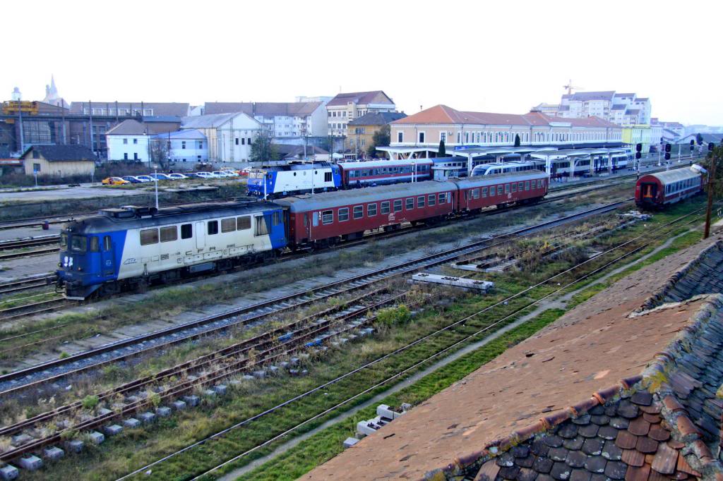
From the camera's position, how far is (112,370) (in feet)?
48.3

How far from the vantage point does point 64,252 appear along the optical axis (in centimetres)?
2133

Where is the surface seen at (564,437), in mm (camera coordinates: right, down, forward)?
(1634, 1588, 4805)

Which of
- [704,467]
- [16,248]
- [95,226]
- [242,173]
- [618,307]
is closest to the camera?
[704,467]

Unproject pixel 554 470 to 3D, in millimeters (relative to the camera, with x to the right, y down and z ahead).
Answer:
(1486, 1769, 4594)

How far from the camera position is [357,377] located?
48.6 feet

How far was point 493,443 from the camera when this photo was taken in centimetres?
490

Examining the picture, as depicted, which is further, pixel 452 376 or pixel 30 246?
pixel 30 246

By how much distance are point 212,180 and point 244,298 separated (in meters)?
46.5

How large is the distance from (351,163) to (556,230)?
21.0 m

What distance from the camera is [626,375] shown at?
512 centimetres

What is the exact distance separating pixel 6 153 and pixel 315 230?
219 ft

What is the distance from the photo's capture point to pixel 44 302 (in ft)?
69.1

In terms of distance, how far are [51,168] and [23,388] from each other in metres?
58.4

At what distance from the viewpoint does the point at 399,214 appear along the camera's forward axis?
116ft

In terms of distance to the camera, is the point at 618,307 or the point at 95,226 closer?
the point at 618,307

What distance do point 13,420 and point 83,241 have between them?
9.75 metres

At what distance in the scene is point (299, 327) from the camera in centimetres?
1816

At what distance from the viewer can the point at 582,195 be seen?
5900 cm

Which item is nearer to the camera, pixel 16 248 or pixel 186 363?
pixel 186 363

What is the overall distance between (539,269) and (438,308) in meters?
8.30

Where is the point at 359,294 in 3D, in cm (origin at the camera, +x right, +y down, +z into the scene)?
(-9, 201, 2219)

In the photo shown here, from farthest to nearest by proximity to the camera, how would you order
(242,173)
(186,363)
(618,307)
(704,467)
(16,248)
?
(242,173) > (16,248) > (186,363) > (618,307) > (704,467)
